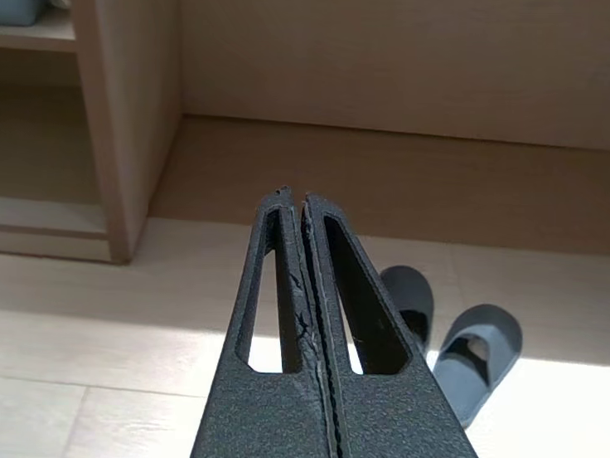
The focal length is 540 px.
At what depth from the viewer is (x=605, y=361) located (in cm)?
92.9

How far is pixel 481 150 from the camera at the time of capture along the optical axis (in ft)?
4.432

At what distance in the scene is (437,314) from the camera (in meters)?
0.966

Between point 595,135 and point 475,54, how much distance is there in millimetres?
390

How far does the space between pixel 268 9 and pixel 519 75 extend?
23.32 inches

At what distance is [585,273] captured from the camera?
107.8 centimetres

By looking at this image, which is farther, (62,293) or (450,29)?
(450,29)

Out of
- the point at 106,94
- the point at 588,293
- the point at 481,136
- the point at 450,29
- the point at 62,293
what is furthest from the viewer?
the point at 481,136

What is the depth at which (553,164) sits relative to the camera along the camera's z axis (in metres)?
1.331

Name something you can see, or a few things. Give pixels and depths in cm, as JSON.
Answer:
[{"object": "slippers", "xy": [491, 324], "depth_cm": 89.3}]

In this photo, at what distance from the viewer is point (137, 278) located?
0.943 meters

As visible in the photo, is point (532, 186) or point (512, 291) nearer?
point (512, 291)

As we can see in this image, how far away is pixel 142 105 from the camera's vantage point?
3.045 ft

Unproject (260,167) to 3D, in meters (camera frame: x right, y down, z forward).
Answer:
(-0.104, -0.141, 1.214)

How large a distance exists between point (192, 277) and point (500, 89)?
843mm

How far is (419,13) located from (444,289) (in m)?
0.597

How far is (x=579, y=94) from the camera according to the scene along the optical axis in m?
1.295

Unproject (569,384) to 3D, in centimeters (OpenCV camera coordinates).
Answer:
(41.9, 24.8, 88.8)
